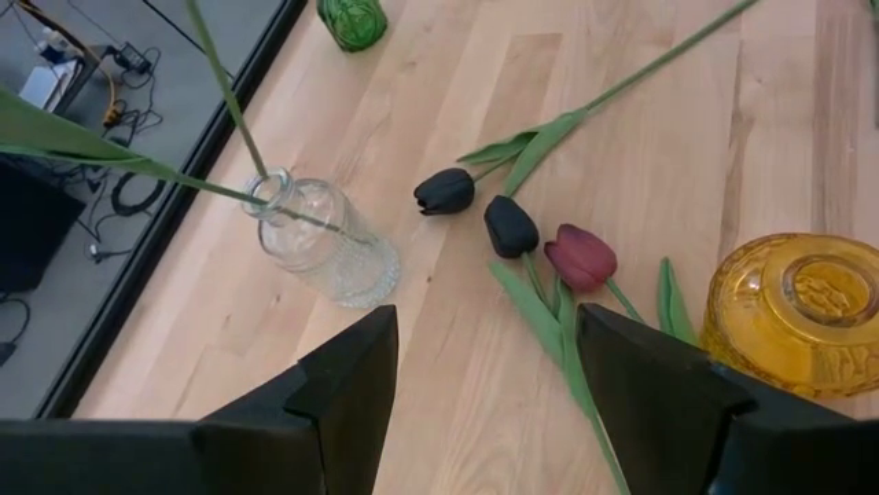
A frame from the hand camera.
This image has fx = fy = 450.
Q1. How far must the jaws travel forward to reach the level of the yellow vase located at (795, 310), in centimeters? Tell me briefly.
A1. 7.0 centimeters in the pointing direction.

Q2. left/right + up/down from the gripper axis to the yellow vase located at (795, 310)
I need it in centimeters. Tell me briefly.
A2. Move 13.8 centimeters to the right and 3.1 centimeters down.

